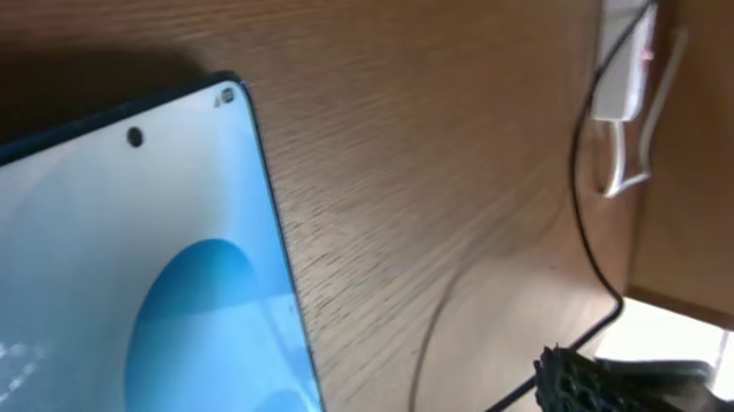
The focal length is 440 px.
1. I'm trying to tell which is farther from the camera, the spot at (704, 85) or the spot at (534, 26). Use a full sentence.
Depth comparison of the spot at (704, 85) and the spot at (534, 26): the farther is the spot at (704, 85).
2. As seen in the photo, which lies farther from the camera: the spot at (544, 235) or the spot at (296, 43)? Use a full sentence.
Of the spot at (544, 235) and the spot at (296, 43), the one farther from the camera is the spot at (544, 235).
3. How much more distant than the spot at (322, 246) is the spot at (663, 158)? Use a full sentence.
Subtracting the depth of the spot at (322, 246) from that of the spot at (663, 158) gives 58.2 cm.
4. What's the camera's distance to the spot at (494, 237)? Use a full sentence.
The camera is separated from the spot at (494, 237) by 25.5 cm.
